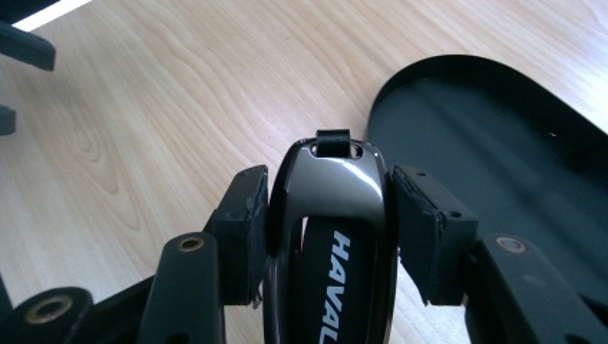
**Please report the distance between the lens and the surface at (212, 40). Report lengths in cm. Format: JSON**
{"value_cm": 31.0}

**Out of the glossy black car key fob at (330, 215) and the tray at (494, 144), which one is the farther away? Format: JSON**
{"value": "tray"}

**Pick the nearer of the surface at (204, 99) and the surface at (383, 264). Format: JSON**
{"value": "surface at (383, 264)"}

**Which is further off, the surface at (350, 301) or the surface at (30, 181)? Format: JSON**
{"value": "surface at (30, 181)"}

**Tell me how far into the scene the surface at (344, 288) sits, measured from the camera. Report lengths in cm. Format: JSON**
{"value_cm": 8.6}

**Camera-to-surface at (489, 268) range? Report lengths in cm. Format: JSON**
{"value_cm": 6.2}

